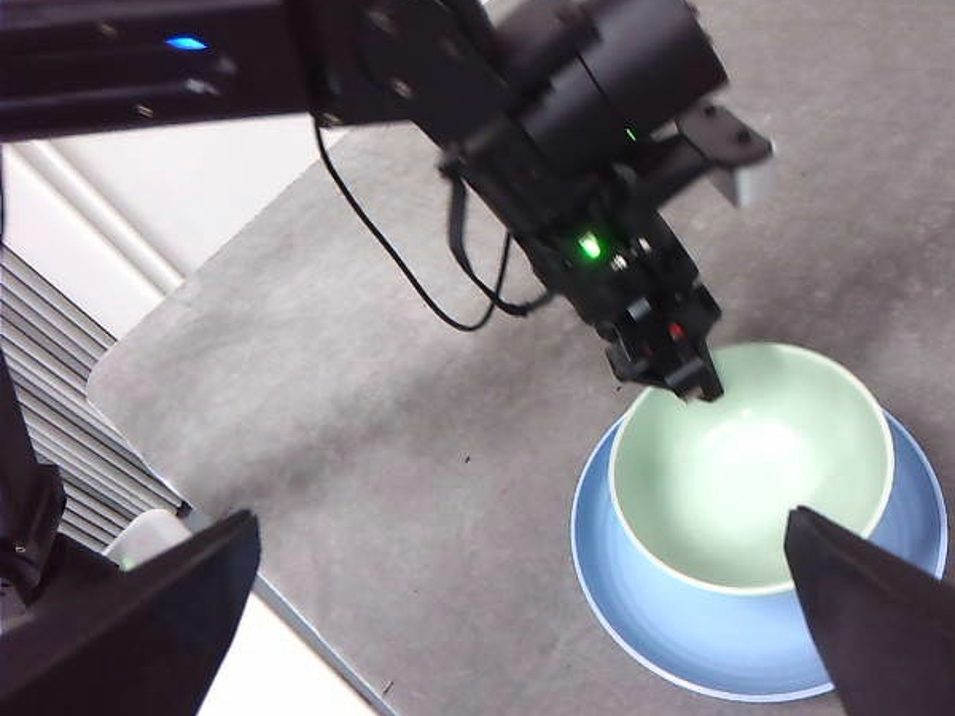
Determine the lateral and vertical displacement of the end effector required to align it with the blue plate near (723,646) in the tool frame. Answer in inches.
right: 4.2 inches / down: 8.2 inches
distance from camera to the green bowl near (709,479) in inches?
16.5 inches
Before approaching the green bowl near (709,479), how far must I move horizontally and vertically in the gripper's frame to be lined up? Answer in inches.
right: 4.3 inches / down: 5.7 inches
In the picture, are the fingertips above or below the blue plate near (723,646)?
above
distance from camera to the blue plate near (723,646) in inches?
15.0 inches
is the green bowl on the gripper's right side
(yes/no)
yes
